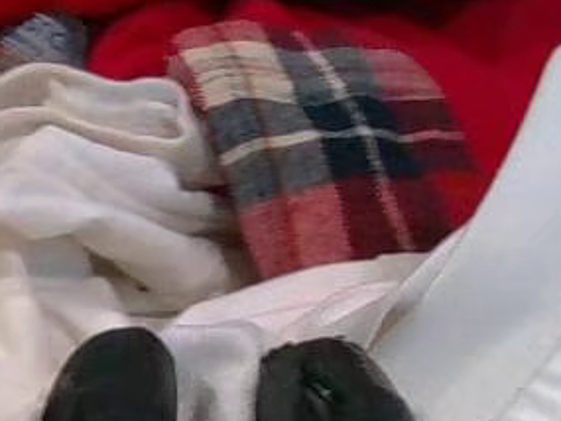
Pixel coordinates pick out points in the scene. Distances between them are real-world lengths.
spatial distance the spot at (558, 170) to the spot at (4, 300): 3.7 in.
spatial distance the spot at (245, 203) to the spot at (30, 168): 1.8 in.
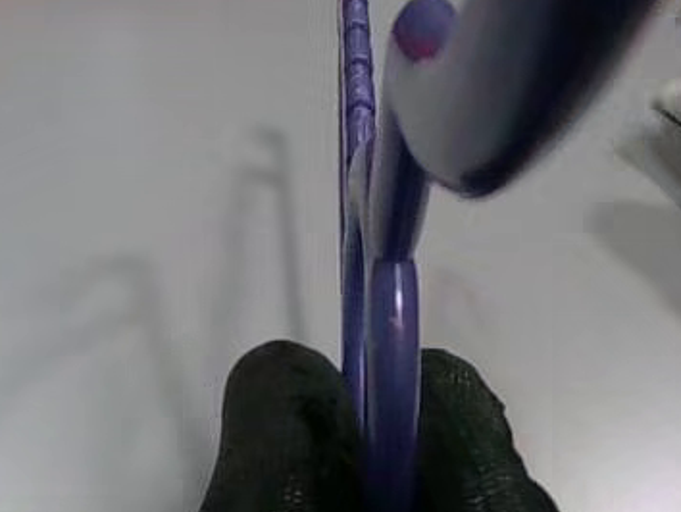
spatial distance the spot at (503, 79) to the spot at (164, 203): 9.6 in.
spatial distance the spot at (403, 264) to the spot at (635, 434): 7.1 in.
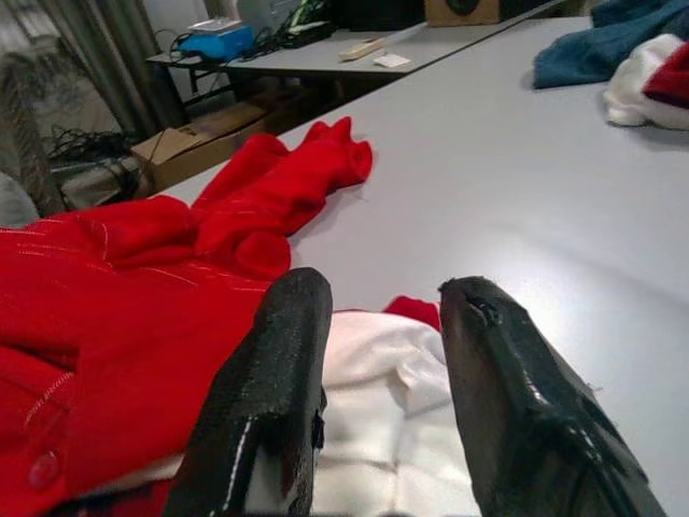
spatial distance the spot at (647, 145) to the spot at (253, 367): 19.3 in.
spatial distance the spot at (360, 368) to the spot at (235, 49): 55.9 in.
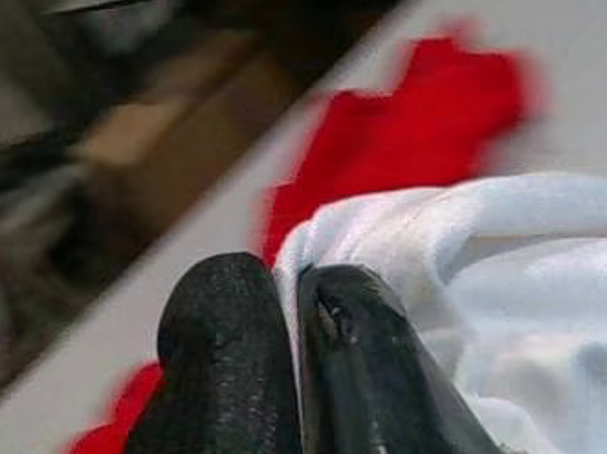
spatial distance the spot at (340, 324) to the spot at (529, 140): 17.7 in.
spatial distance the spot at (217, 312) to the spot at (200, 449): 0.8 in.
